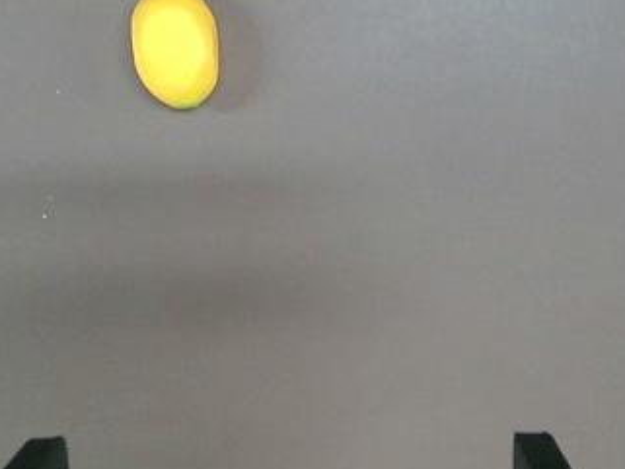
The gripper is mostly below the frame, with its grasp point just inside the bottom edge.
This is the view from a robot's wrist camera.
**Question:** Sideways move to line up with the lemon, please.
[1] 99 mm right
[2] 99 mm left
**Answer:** [2] 99 mm left

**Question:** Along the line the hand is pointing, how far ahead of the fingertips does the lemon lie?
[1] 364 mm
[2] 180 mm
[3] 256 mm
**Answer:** [1] 364 mm

